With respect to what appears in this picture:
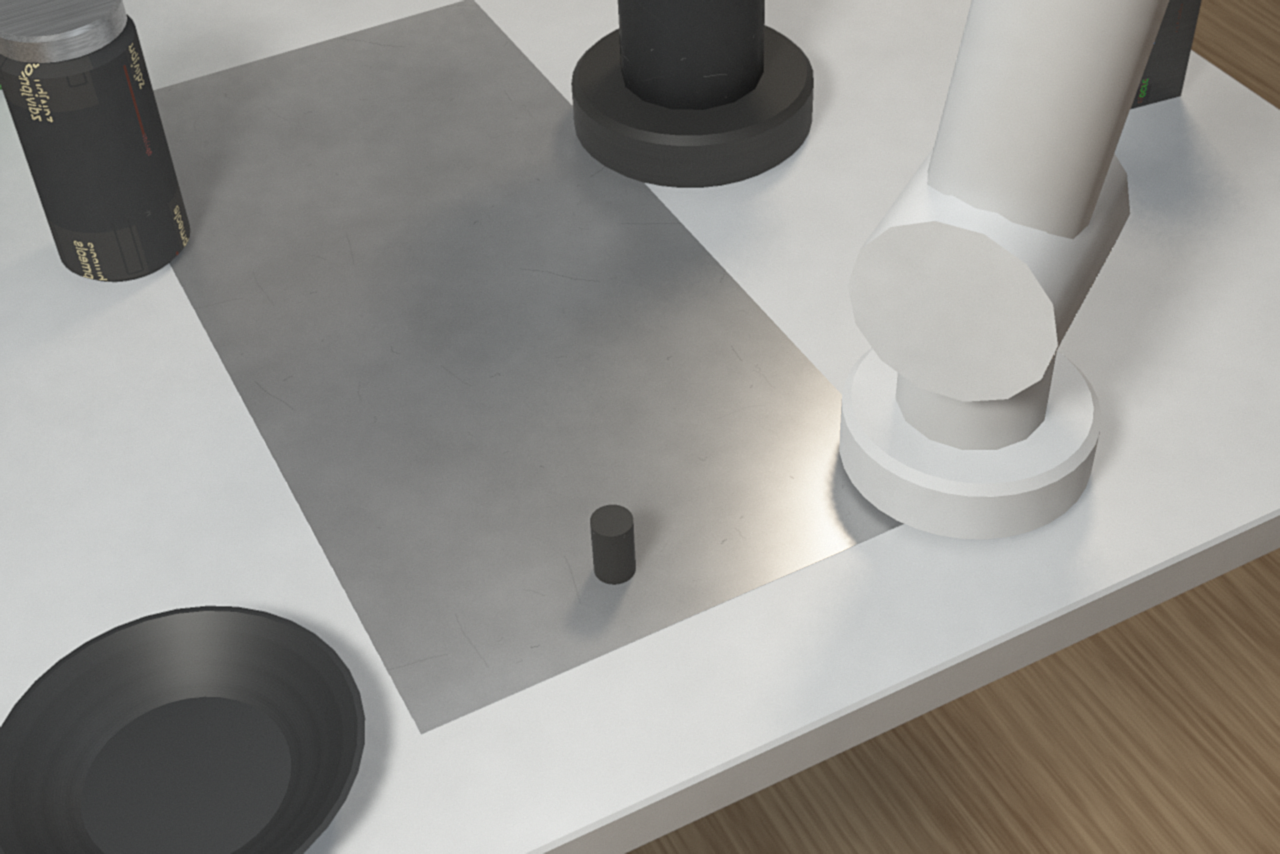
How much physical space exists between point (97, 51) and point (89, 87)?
0.018 meters

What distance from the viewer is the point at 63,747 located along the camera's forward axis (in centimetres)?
67.2

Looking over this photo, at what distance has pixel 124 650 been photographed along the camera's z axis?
69.6cm

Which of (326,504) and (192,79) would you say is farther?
(192,79)

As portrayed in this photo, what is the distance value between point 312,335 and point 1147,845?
85.9 centimetres

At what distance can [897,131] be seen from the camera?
38.65 inches

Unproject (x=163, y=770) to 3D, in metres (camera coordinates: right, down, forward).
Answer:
(-0.189, 0.136, 0.670)

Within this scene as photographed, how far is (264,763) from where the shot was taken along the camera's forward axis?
671 mm

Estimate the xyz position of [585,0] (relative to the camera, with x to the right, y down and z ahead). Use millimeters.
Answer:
(-36, -279, 1104)

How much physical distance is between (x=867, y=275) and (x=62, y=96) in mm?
408

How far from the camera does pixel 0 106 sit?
1036mm

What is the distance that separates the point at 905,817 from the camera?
139.6 cm

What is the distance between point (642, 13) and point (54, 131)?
0.310 m

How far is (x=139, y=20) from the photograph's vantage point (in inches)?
43.51

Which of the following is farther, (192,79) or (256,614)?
(192,79)

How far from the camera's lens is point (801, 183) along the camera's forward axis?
94.8 centimetres

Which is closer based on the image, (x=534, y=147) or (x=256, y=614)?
(x=256, y=614)
